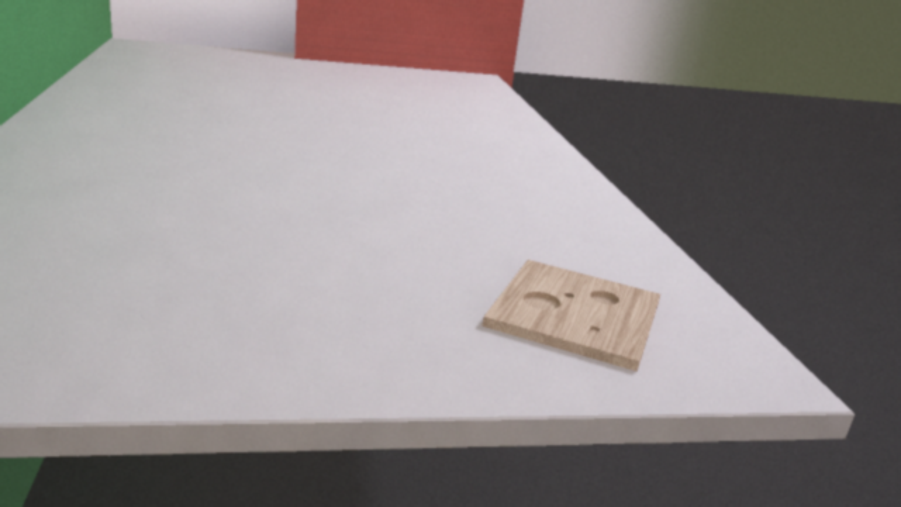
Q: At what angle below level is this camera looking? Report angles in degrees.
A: 24
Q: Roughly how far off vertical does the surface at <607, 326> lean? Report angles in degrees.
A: 89
